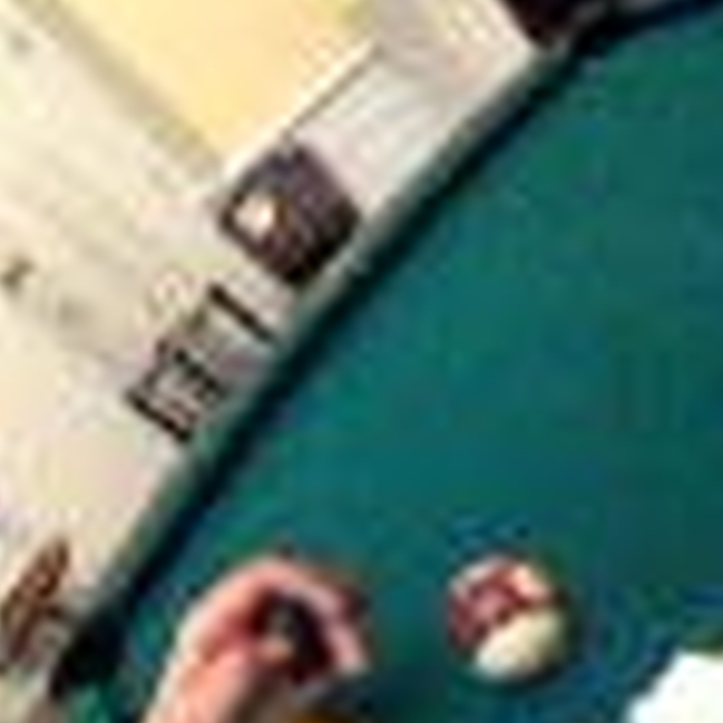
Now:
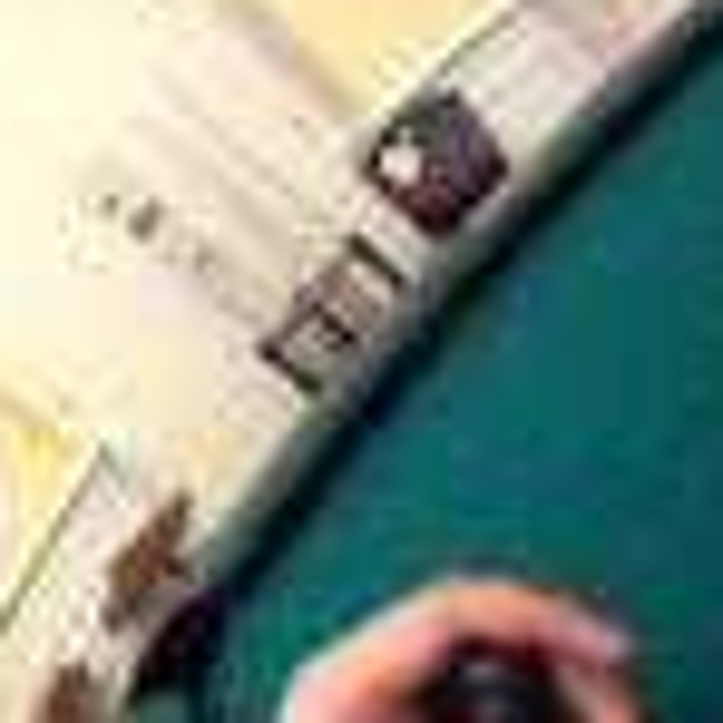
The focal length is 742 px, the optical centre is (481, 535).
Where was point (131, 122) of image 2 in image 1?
[2, 178]
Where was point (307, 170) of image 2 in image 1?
[167, 224]
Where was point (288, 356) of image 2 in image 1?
[153, 405]
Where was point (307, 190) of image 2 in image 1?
[168, 243]
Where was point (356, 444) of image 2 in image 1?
[222, 473]
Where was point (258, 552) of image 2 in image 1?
[149, 562]
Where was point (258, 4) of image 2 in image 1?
[123, 66]
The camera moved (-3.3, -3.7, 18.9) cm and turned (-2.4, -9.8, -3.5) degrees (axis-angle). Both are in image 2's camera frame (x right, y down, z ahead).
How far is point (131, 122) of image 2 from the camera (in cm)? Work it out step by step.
Match in image 1: (2, 178)
Lens distortion: too large to triangulate
Depth by eye ≈ 206.6 cm
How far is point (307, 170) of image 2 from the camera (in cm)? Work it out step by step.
Match in image 1: (167, 224)
Lens distortion: too large to triangulate
Depth by eye ≈ 228.0 cm
